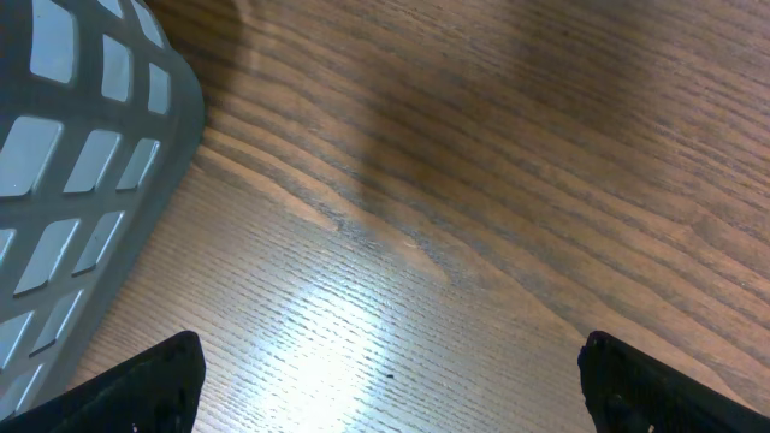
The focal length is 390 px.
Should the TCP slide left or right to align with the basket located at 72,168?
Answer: Confirmed: left.
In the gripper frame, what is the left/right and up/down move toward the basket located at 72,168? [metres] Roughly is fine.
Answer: Shift 0.09 metres left and 0.04 metres up.
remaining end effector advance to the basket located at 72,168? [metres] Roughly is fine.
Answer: The basket located at 72,168 is 0.04 metres ahead.
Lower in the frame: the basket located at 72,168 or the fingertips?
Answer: In the frame, the fingertips appear lower than the basket located at 72,168.
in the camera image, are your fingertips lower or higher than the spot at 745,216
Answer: In the camera image, the fingertips appear lower than the spot at 745,216.
